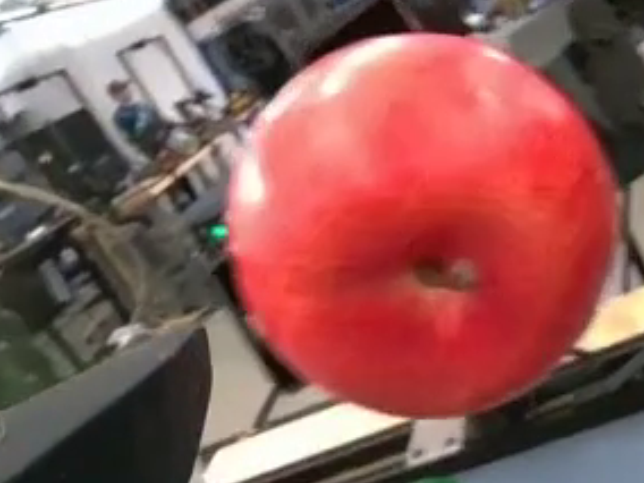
The true width of the red apple is 3 in.
Looking through the camera, the red apple is about 5 in away.
